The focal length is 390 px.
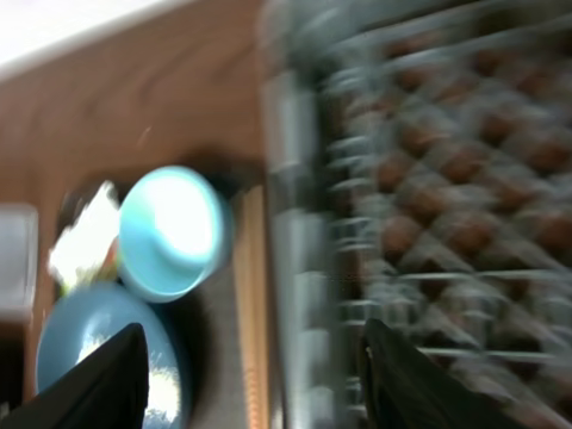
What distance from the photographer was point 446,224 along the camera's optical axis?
308 mm

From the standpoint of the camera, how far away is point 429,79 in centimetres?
32.0

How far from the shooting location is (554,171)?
0.288 meters

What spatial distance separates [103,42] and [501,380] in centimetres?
53.8

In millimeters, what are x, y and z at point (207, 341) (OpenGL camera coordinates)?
(-79, -127, -382)

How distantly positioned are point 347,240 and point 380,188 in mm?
50

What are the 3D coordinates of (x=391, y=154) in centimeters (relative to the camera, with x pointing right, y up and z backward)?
(8.5, 4.9, -32.6)

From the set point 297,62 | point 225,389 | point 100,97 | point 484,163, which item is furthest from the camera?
point 100,97

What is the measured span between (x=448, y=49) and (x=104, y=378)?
33.4 centimetres

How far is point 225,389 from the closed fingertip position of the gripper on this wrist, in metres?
0.312

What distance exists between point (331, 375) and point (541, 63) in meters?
0.272

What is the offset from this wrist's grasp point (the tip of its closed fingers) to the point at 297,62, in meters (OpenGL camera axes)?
(0.018, 0.145, -0.187)

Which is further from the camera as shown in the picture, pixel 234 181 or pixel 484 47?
pixel 234 181

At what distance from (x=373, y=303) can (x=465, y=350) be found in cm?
7.1

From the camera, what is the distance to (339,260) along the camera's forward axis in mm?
321

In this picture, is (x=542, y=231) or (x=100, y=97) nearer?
(x=542, y=231)

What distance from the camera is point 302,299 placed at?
254mm

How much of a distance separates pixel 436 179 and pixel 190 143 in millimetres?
244

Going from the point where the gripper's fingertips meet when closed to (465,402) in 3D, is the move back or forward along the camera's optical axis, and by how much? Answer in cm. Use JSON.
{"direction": "back", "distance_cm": 3.3}

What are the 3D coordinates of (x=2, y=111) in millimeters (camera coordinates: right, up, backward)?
(-423, 155, -534)

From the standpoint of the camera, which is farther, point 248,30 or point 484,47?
point 248,30

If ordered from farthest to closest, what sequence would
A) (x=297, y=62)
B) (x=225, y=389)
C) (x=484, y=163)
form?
(x=225, y=389) → (x=484, y=163) → (x=297, y=62)

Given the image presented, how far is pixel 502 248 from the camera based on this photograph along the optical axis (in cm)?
29.4

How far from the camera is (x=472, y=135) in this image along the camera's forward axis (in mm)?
307

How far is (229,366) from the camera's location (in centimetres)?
37.1

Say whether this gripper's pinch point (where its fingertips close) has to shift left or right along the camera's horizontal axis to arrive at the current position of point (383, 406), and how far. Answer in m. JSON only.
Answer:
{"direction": "right", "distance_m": 0.030}

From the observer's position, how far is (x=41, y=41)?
48.7cm
